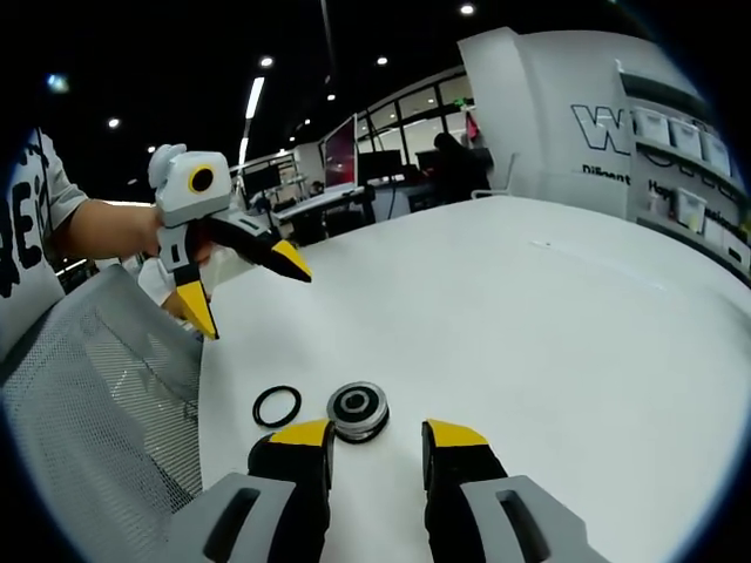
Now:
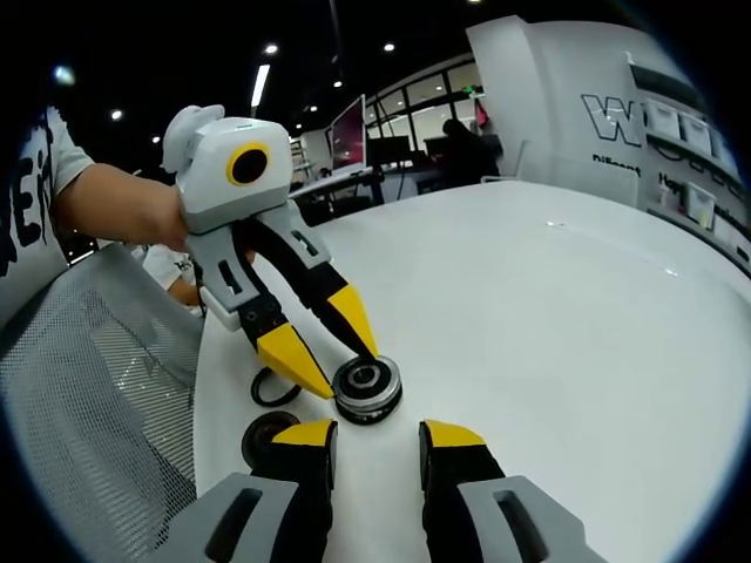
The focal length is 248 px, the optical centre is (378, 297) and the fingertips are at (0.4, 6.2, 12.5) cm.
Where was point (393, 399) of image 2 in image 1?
[381, 421]
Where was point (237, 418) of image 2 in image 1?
[241, 436]
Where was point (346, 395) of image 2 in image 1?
[339, 418]
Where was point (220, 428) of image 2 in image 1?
[224, 445]
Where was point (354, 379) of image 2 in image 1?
[346, 404]
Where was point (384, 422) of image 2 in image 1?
[373, 442]
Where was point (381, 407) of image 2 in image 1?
[371, 429]
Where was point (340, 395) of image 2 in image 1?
[334, 418]
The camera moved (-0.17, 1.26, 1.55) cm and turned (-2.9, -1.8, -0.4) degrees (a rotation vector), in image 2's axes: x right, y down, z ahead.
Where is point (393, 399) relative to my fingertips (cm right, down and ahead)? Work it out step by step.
In image 1: (381, 421)
Lens distortion: small
Without the rotation = (381, 421) rotated by (2.9, 1.8, 0.4) degrees = (388, 406)
Shift in y = 406 - 399 = 7 px, too small to triangulate
Estimated depth: about 13.4 cm
Right of the camera: about 0.9 cm
Down from the camera: about 5.8 cm
From the fingertips = (right, down, depth) - fingertips = (0.9, 5.8, 13.4) - (0.4, 6.2, 12.5) = (0.5, -0.4, 0.9) cm
Between the fingers? maybe
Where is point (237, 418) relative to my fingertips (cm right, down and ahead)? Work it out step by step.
In image 1: (241, 436)
Lens distortion: too large to triangulate
Estimated depth: about 14.6 cm
Right of the camera: about -10.4 cm
Down from the camera: about 8.9 cm
From the fingertips = (right, down, depth) - fingertips = (-10.4, 8.9, 14.6) - (0.4, 6.2, 12.5) = (-10.8, 2.7, 2.1) cm
Between the fingers? no
